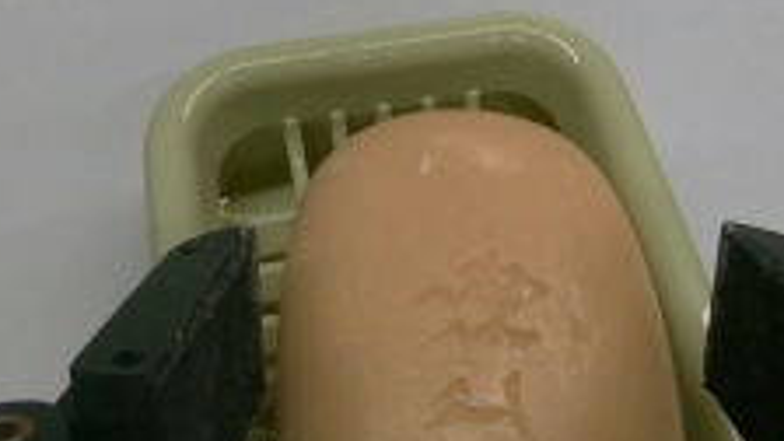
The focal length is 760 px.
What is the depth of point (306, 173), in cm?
14.1
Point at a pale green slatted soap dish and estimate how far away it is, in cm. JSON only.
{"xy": [274, 103], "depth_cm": 13.5}
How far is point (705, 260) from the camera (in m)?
0.156
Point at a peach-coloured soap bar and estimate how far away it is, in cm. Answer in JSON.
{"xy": [481, 435], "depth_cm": 7.1}
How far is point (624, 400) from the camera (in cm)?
7.6
